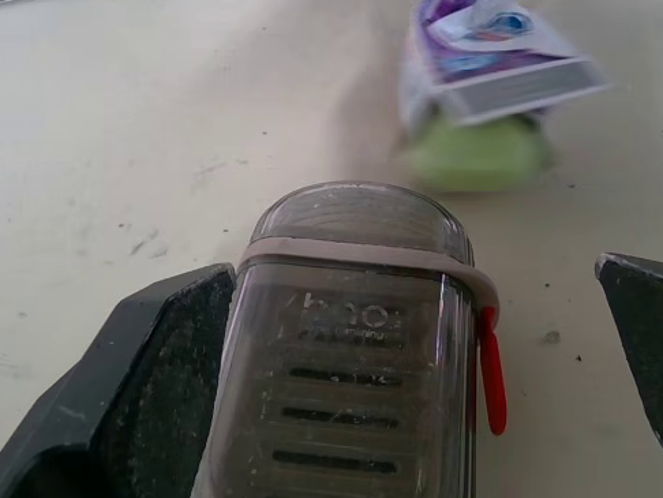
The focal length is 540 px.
<question>Does the soap bar at pixel (476,152) lie beyond 40 cm of the camera? Answer yes or no.</question>
<answer>No</answer>
<question>When you look at this photo, can you tell me which of the two, the soap case at pixel (354,359) or point (137,146), is positioned farther away from the camera that took it?</question>
<answer>Point (137,146)</answer>
<question>am i right that point (363,375) is further from camera than point (419,220)
Answer yes or no.</question>
<answer>No</answer>
<question>Estimate the distance that separates point (137,146) and the soap case at pixel (354,359). A rough figure will do.</question>
<answer>Around 17 cm</answer>
<question>Depth of point (120,238) from the viewer? A rough figure will do.</question>
<answer>Around 21 cm</answer>
<question>Find the real distance, not the image one, between point (419,220) and the soap bar at pixel (476,152). A rough figure will do.</question>
<answer>Around 6 cm</answer>
